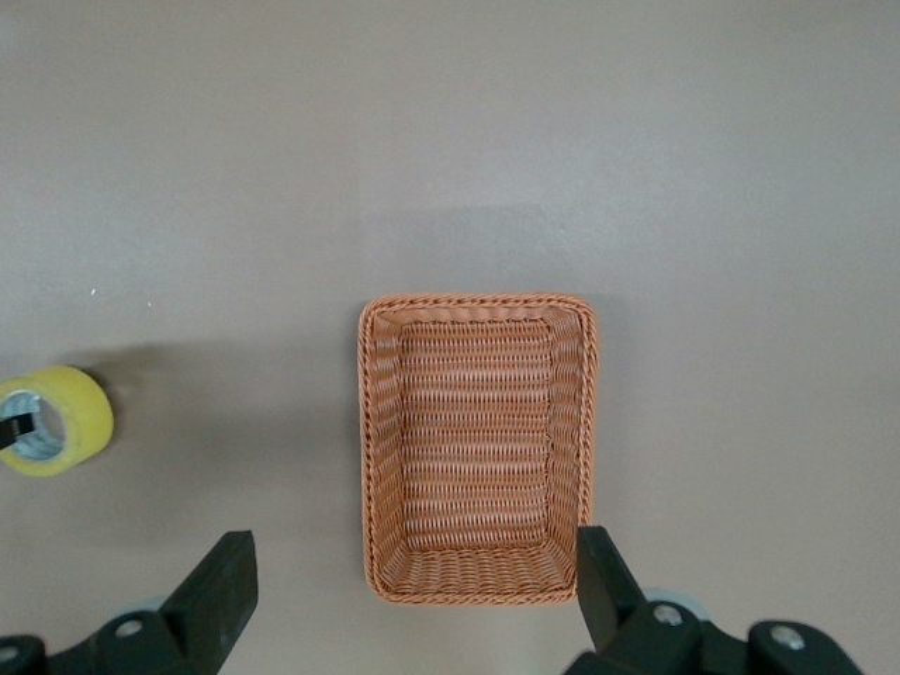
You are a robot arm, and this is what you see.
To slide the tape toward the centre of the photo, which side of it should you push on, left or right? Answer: left
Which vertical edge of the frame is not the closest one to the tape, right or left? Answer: right
